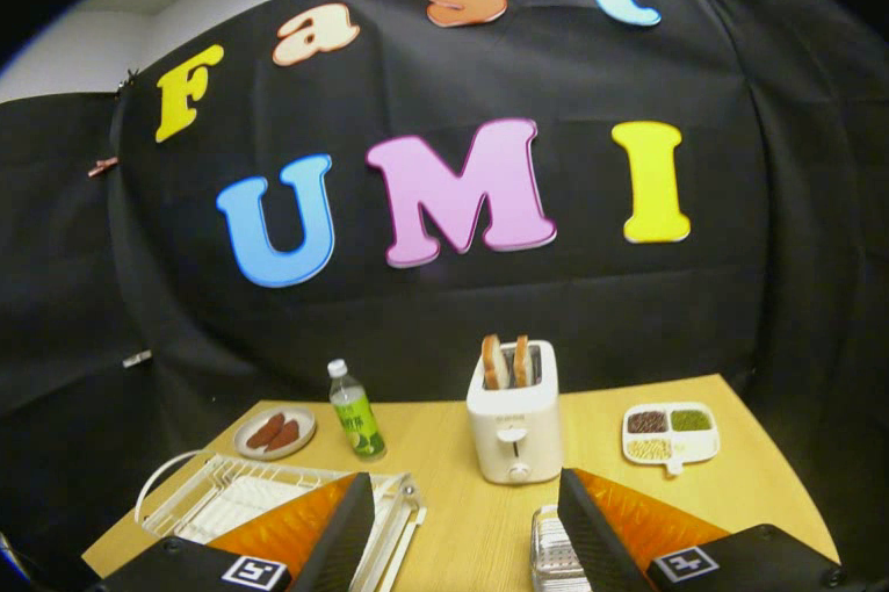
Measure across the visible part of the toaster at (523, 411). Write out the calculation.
True size ≈ 11.8 cm
Opposite edges: (468, 416), (559, 409)
Size in pixels = √((559 − 468)² + (416 − 409)²) = 91 px
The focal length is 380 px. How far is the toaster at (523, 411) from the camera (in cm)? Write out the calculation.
Distance = focal length × true size ÷ size in pixels = 380 × 11.8 ÷ 91 = 49.3 cm
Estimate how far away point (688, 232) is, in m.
0.709
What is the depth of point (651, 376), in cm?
84.1
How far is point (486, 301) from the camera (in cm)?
78.7
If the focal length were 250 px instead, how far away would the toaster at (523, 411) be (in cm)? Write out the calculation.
Distance = focal length × true size ÷ size in pixels = 250 × 11.8 ÷ 91 = 32.4 cm
